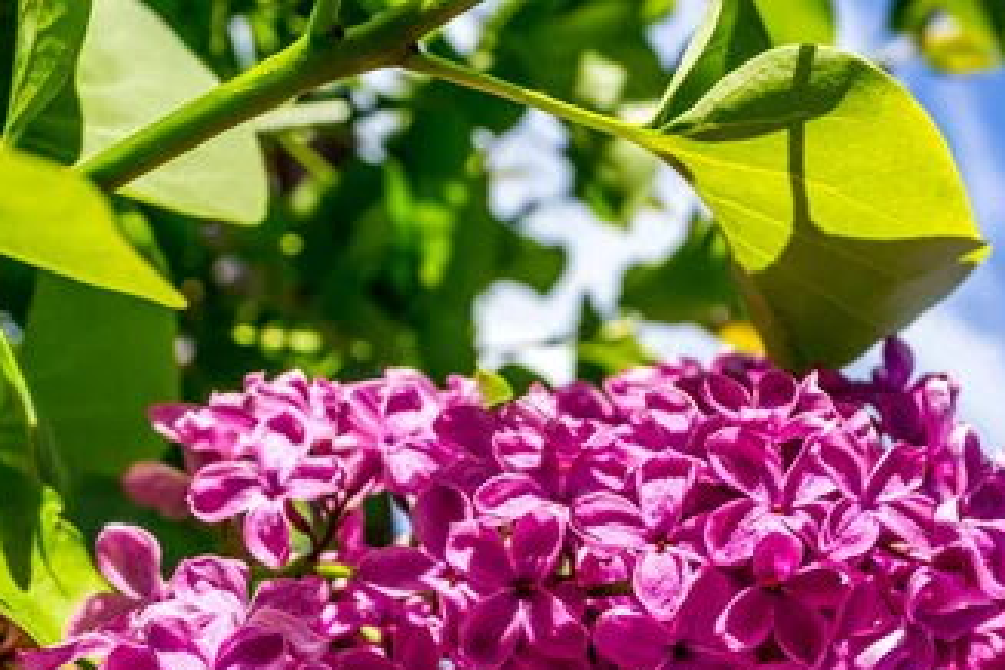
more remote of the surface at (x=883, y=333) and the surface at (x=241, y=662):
surface at (x=883, y=333)
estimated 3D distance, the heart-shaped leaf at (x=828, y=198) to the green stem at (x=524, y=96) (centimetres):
4
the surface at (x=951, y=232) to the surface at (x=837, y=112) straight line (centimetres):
2
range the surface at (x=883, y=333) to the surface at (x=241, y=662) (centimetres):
11
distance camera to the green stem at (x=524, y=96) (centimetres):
34
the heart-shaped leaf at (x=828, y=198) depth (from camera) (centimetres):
36
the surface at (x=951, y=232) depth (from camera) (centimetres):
36
